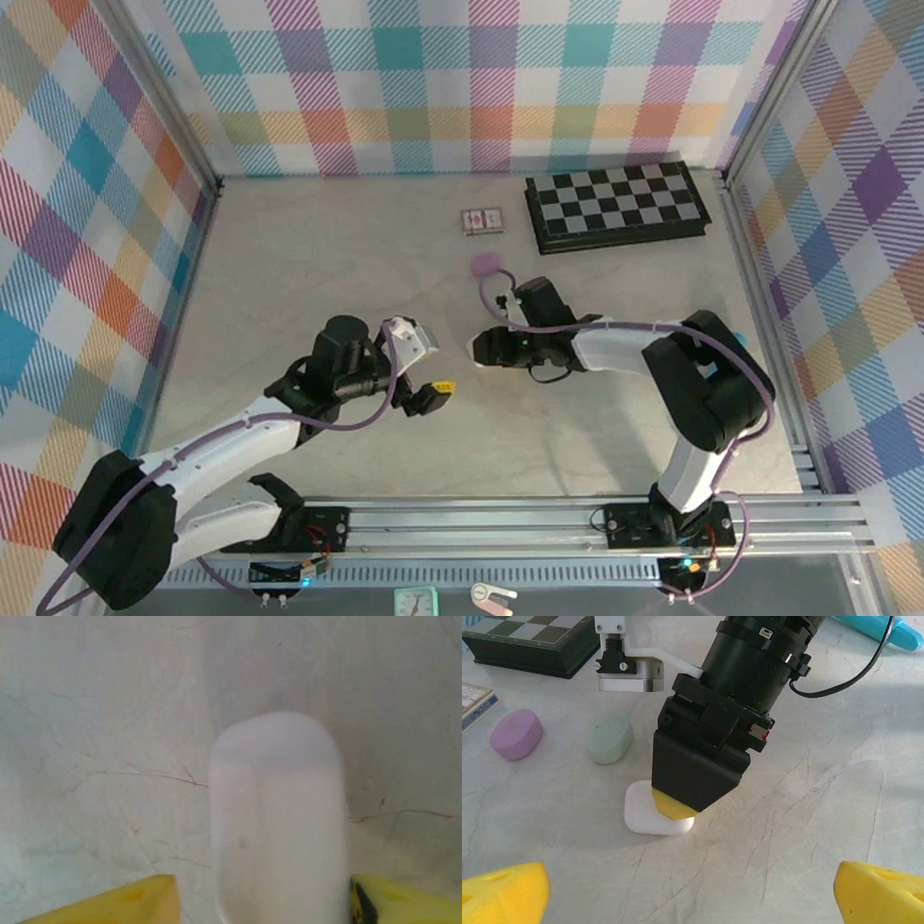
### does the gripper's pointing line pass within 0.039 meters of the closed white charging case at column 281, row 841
Yes.

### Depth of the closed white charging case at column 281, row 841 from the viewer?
0.086 meters from the camera.

